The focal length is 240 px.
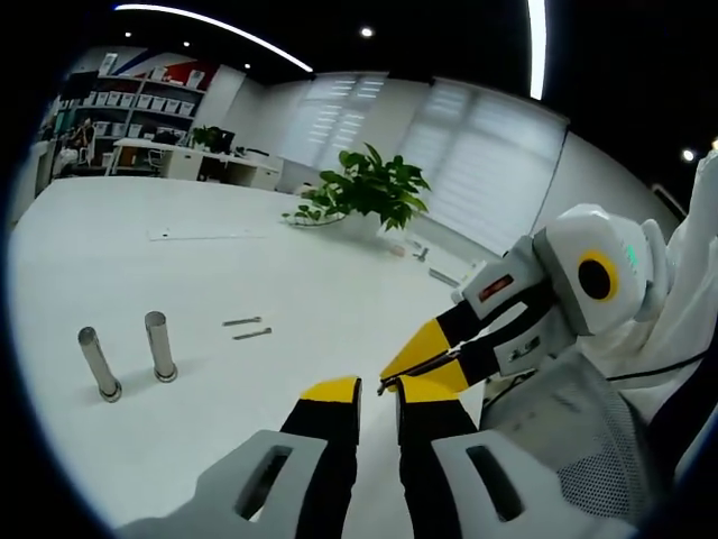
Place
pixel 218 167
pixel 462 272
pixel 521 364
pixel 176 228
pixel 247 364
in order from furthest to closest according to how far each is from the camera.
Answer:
pixel 218 167, pixel 462 272, pixel 176 228, pixel 247 364, pixel 521 364

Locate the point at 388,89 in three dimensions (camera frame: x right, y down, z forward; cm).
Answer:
(21.4, -258.5, 257.5)

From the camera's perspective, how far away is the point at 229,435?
0.131 metres

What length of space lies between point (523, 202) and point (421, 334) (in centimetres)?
249.4

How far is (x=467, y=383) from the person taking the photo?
121 millimetres

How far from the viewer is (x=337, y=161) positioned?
3051 millimetres

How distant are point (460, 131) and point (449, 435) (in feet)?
9.470

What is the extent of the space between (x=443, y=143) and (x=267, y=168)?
2.311m

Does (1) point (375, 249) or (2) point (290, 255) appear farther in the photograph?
(1) point (375, 249)

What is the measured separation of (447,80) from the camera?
2.173m

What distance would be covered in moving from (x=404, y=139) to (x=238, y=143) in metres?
4.313

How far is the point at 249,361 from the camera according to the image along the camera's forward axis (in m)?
0.213

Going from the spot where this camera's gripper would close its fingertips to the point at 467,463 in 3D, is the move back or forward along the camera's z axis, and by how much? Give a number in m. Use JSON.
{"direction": "back", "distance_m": 0.070}

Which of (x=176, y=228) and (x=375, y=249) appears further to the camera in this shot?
(x=375, y=249)

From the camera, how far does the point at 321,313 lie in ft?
1.174

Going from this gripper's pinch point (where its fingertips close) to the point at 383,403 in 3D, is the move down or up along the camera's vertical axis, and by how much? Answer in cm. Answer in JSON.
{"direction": "down", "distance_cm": 8.8}

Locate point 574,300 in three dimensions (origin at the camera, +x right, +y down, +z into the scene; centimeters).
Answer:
(11.8, 1.5, 10.1)

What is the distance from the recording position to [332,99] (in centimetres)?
309.2

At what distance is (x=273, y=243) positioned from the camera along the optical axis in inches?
20.84

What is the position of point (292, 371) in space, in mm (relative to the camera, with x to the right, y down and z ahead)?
(-88, 105, 231)

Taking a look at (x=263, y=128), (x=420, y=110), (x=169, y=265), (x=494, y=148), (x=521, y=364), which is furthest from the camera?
(x=263, y=128)

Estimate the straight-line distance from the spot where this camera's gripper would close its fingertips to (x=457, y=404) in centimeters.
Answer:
4.9

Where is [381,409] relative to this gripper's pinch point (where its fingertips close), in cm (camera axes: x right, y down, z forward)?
(0.6, 9.1, 11.7)

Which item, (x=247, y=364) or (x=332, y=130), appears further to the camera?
(x=332, y=130)

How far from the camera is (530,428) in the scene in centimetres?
19.2

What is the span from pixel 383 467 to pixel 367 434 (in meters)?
0.040

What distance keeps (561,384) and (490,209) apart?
232.4cm
